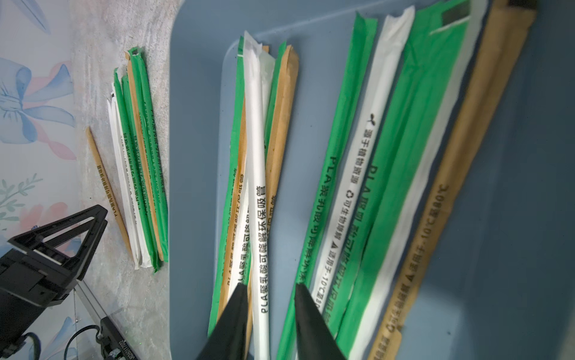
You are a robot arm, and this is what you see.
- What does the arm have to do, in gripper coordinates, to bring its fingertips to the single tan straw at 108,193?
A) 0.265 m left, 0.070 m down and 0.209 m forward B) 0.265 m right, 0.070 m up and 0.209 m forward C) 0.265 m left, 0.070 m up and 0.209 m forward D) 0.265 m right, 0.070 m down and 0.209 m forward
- A
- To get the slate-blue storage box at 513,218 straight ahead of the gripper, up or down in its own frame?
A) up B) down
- A
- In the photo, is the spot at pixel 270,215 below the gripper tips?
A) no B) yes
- A
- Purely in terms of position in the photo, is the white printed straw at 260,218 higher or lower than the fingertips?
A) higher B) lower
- A
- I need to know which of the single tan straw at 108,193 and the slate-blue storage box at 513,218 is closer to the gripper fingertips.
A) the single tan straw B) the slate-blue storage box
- B
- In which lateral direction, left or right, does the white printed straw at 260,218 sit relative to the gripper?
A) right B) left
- B
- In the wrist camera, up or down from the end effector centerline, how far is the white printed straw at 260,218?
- 0.005 m up.
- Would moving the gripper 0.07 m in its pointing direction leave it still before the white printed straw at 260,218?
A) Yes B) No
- B
